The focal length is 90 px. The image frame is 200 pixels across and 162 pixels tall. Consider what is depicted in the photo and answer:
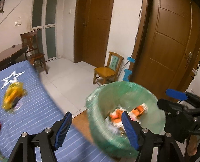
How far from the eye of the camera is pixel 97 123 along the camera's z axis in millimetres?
184

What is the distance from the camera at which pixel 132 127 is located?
7.5 centimetres

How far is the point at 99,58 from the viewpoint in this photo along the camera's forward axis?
169.5cm

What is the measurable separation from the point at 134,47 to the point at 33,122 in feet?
3.770

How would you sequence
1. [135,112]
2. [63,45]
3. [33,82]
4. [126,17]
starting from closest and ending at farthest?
[33,82] < [135,112] < [126,17] < [63,45]

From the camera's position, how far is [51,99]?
7.95 inches

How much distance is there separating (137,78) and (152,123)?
1186 millimetres

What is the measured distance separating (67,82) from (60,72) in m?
0.399

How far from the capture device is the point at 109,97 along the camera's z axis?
0.997 ft

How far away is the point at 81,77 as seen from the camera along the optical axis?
4.957 feet

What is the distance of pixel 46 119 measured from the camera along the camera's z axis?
0.153m

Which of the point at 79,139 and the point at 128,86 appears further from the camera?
the point at 128,86

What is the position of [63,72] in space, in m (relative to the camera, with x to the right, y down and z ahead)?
(-0.703, -0.174, 1.590)

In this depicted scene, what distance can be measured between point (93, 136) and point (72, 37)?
1.920 m

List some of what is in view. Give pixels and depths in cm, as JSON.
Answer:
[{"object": "blue table", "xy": [29, 106], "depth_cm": 16.6}]

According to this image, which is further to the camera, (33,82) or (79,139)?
(33,82)

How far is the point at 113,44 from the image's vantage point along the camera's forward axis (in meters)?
1.163

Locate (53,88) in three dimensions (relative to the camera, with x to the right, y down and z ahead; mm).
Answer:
(-699, 108, 1188)
